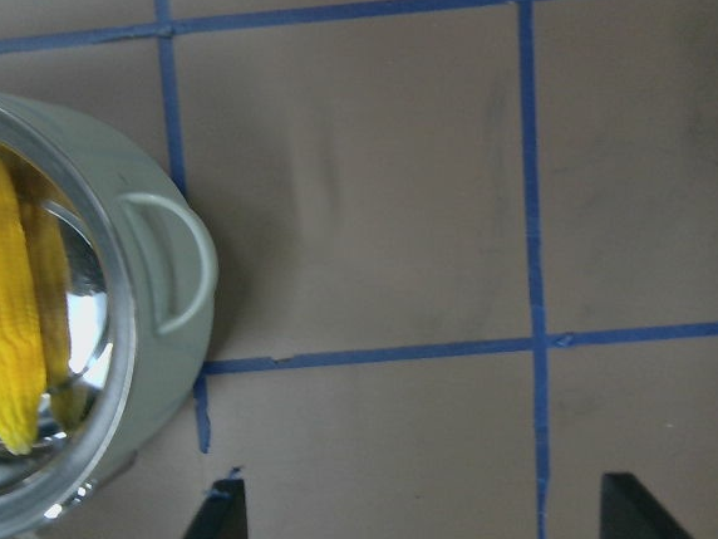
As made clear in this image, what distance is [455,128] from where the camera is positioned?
39.5 centimetres

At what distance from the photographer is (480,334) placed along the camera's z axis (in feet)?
1.347

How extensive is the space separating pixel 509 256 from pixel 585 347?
8.5 cm

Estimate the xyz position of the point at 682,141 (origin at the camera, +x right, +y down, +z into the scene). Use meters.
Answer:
(0.219, -0.087, 0.389)

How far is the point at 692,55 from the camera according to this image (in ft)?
1.256

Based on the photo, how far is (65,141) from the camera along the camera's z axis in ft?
0.922

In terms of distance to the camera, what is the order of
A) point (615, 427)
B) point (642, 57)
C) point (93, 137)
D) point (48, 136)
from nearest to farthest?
point (48, 136) < point (93, 137) < point (642, 57) < point (615, 427)

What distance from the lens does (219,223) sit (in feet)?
1.343

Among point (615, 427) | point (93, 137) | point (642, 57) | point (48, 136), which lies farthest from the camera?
point (615, 427)

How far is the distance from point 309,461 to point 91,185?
25.2 cm

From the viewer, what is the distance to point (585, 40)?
15.16 inches

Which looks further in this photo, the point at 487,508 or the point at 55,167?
the point at 487,508

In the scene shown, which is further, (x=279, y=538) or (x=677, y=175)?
(x=279, y=538)

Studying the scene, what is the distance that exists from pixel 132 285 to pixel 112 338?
0.029 metres

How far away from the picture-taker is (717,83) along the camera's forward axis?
0.384 meters

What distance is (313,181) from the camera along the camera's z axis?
0.404 meters

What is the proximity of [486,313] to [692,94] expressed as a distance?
0.659ft

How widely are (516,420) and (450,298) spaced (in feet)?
0.334

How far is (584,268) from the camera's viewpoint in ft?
1.319

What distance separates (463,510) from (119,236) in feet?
1.016

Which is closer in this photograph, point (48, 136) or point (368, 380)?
point (48, 136)

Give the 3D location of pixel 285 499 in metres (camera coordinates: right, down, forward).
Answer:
(-0.054, 0.170, 0.431)

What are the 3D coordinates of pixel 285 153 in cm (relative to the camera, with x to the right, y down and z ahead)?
(-5.0, -7.9, 40.2)
